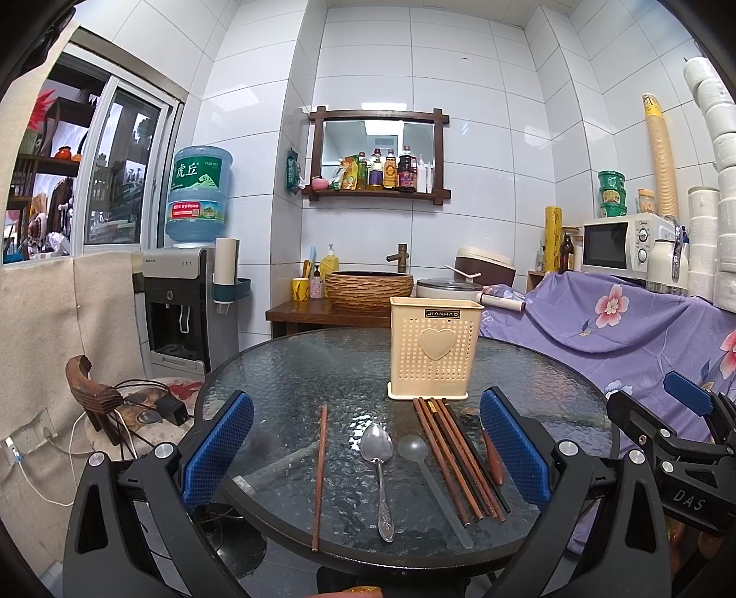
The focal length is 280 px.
Say the depth of the point at <367, 110>. Tell me briefly.
Maybe 1.28 m.
Seen from the camera, which is farther off, the point at <321, 264> or the point at <372, 456>? Tell me briefly.
The point at <321, 264>, by depth.
What depth does the camera see the point at <549, 158> at? Tell me briefly.
Approximately 1.29 m.
whats closer to the camera the point at <514, 202> or the point at <289, 323>
Answer in a sentence.
That would be the point at <289, 323>.
How much is the distance from the point at <372, 456> to the point at <514, 202>? Answer in a sentence.
I get 1.57 m.
